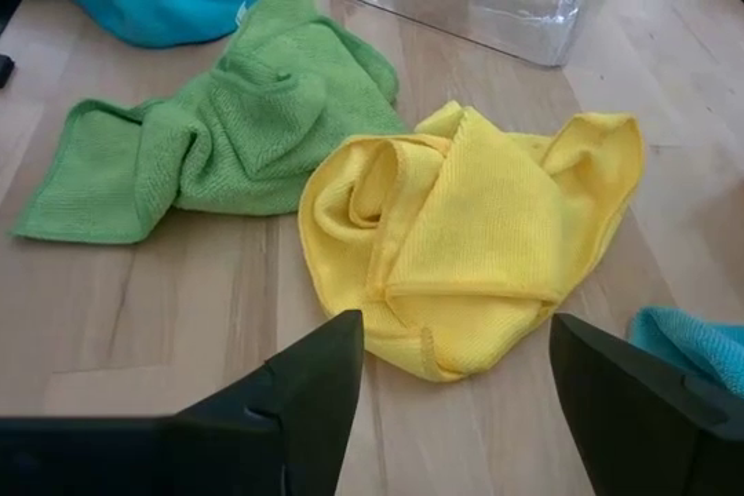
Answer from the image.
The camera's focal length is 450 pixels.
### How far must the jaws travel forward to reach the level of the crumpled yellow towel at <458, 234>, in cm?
Approximately 11 cm.

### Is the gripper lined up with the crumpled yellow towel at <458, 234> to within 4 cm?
Yes.

